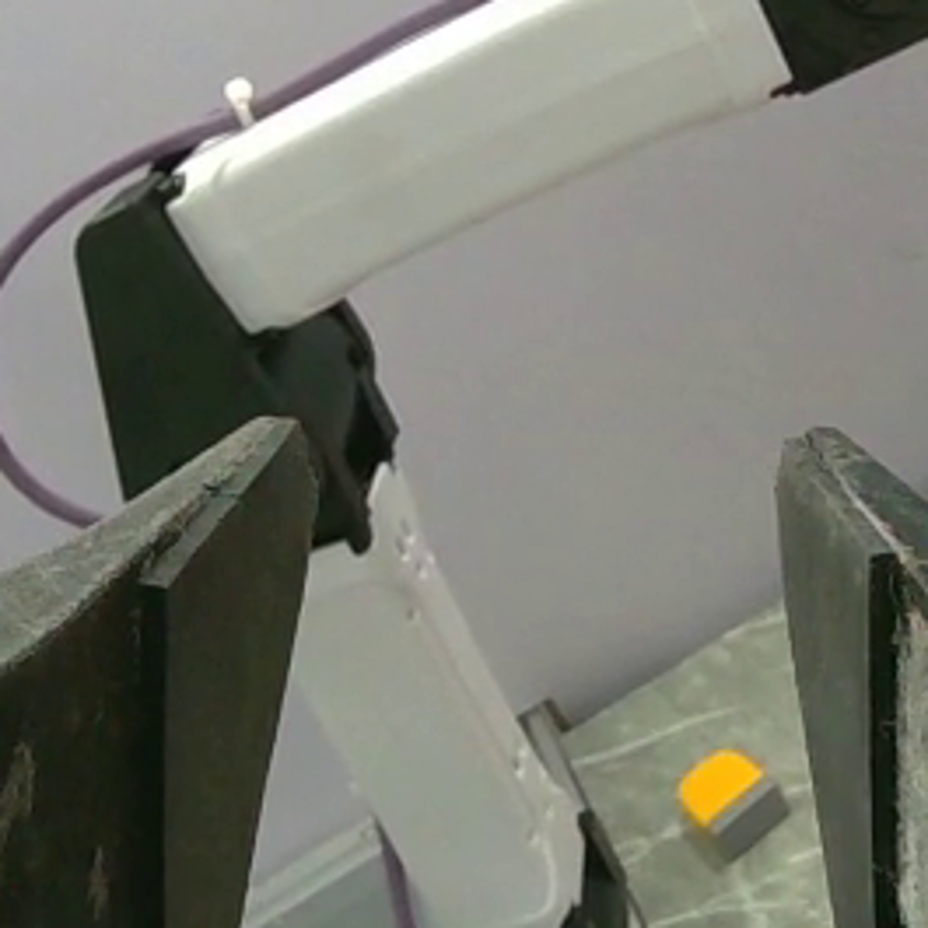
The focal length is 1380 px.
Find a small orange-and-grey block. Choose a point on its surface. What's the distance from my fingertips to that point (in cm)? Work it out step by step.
Where the fingertips would meet: pixel (568, 440), depth ≈ 14.9 cm
Small orange-and-grey block: pixel (730, 803), depth ≈ 71.5 cm
Forward = object depth - fingertip depth = 71.5 - 14.9 = 56.6 cm
Right of the fingertips ≈ 7.2 cm
Down from the fingertips ≈ 25.4 cm
Distance = √(forward² + right² + down²) = √(56.6² + 7.2² + 25.4²) = 62.5 cm
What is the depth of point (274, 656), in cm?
13.7
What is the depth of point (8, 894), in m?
0.073
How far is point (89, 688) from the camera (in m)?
0.085
